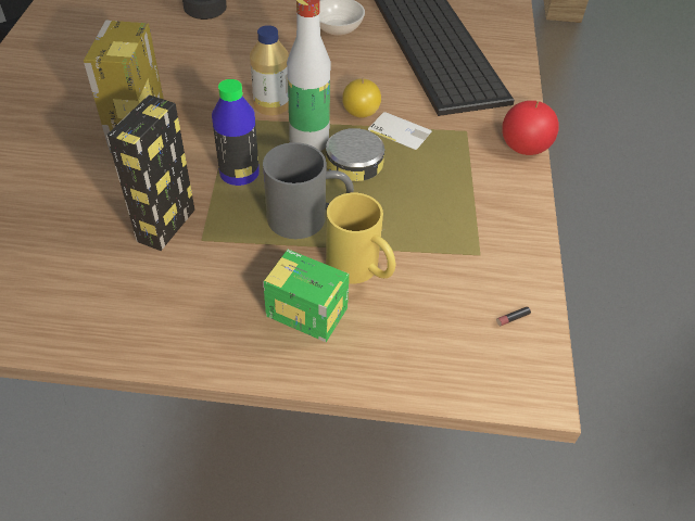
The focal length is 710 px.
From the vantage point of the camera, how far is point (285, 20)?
4.267ft

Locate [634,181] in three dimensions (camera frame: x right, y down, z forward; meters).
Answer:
(0.950, -0.260, 2.354)

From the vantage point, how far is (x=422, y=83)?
1170 millimetres

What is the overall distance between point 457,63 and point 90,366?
76.5 centimetres

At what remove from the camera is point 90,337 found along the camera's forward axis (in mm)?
838

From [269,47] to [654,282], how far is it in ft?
4.887

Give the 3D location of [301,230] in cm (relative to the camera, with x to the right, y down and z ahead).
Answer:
(-6.1, -3.9, 93.8)

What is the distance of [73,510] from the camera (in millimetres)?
1583

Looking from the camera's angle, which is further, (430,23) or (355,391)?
(430,23)

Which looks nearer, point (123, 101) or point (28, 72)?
point (123, 101)

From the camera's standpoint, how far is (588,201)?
7.499 feet

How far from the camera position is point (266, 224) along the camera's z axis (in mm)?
965

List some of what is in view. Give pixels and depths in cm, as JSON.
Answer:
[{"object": "battery", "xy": [513, 316], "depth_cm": 86.7}, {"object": "mug", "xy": [301, 200], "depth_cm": 89.6}, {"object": "keyboard", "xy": [444, 56], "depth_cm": 121.1}]

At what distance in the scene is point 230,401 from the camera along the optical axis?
32.02 inches

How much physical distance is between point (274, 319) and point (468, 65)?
1.961ft

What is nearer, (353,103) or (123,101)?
(123,101)

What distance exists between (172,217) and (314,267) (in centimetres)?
22.2

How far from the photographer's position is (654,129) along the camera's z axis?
253.7cm
